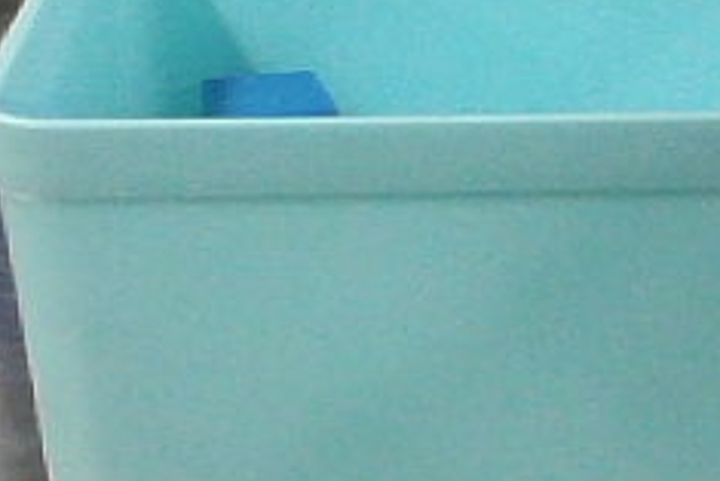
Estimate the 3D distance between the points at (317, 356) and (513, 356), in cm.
3.5
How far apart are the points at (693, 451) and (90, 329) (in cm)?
11.3
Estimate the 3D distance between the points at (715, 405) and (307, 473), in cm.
7.6
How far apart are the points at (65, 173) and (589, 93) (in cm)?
27.3
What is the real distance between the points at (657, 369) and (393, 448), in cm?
5.0
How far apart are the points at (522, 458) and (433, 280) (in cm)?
4.1
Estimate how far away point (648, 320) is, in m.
0.267
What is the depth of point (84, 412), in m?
0.272
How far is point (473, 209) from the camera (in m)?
0.256
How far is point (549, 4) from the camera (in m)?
0.477
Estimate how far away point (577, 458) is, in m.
0.278
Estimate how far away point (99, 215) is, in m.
0.254
